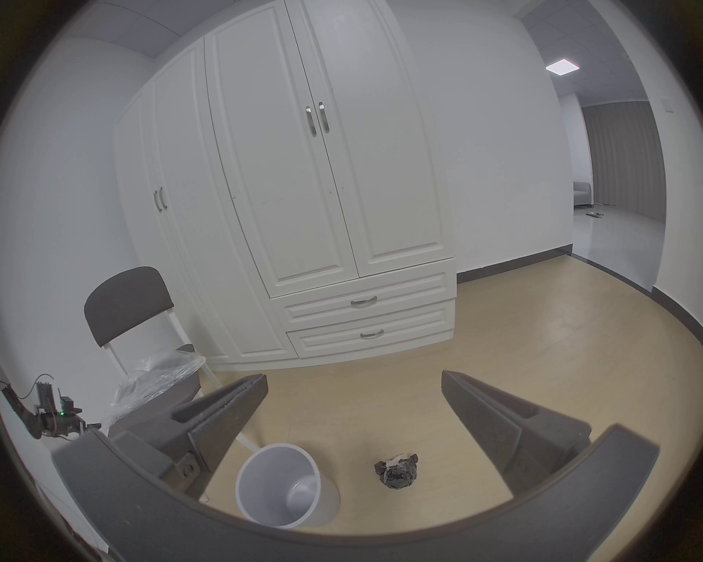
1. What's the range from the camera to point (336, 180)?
About 608 millimetres
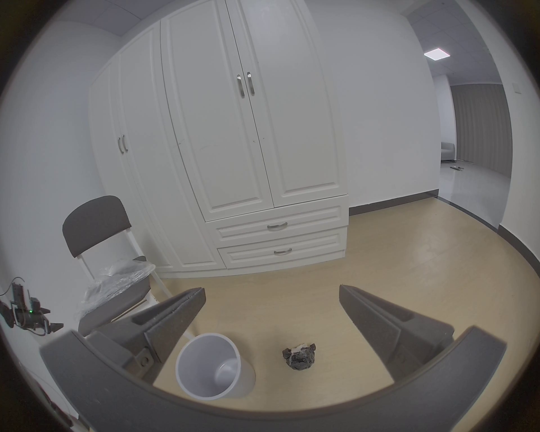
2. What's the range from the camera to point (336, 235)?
About 813 millimetres
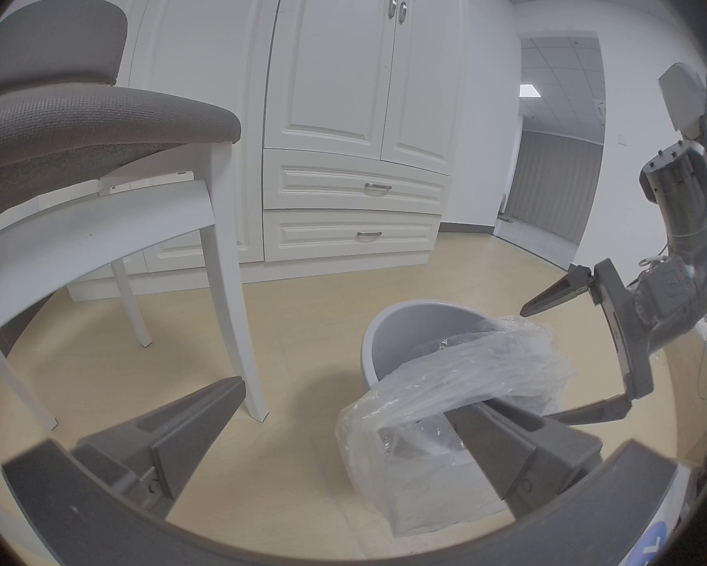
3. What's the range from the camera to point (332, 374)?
About 441 millimetres
